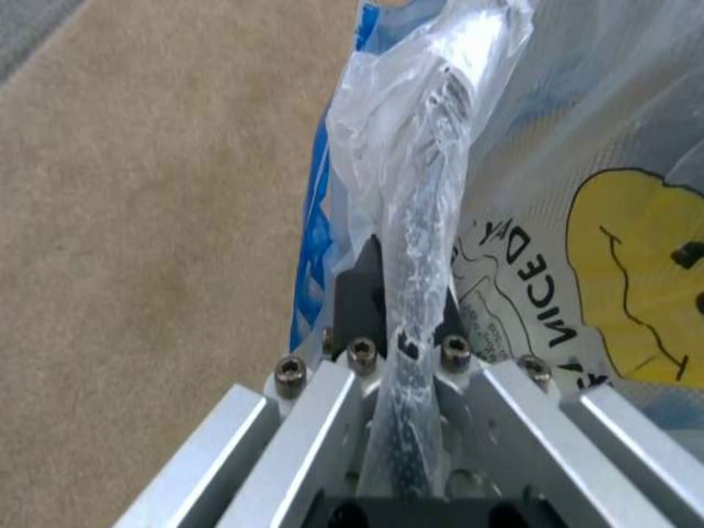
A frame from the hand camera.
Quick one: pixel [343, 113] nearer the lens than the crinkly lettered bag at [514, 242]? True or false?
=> true
